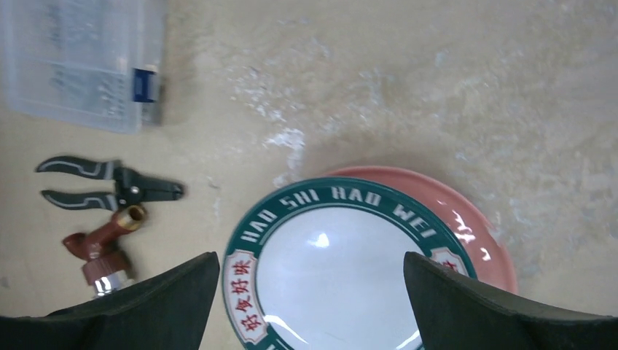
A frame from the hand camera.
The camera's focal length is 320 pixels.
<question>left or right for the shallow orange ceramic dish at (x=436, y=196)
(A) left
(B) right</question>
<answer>B</answer>
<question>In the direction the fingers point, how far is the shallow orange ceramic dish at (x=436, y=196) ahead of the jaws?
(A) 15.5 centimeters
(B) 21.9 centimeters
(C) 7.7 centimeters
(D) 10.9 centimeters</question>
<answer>C</answer>
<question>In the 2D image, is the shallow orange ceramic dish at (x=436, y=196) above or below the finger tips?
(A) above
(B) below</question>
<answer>A</answer>
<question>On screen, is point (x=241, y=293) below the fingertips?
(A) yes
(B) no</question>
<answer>A</answer>
